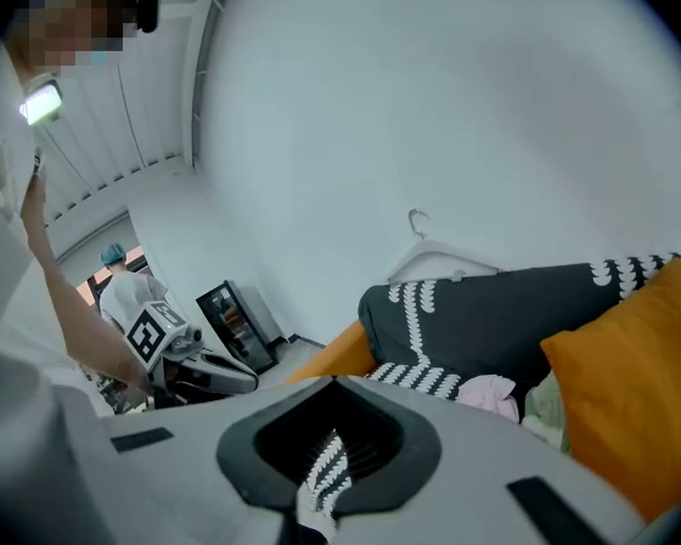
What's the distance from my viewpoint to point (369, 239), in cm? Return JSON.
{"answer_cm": 67.6}
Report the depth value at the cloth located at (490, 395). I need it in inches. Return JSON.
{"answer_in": 11.3}
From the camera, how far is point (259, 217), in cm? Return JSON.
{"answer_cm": 115.6}
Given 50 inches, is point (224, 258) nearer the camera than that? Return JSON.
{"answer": false}
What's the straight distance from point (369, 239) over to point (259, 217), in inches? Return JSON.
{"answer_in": 33.2}
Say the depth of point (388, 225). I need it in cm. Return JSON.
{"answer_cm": 59.8}
